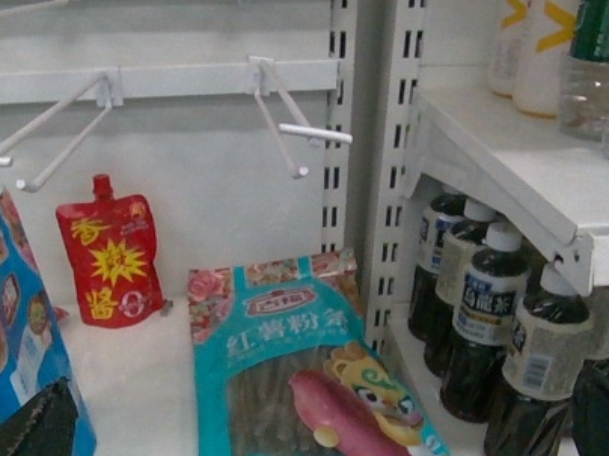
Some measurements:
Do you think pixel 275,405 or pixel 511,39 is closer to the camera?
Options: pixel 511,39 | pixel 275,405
pixel 275,405
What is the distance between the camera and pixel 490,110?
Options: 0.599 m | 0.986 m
0.599 m
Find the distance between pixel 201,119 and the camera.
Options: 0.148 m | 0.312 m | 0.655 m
0.655 m
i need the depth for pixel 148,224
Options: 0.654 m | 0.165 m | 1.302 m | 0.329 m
0.654 m
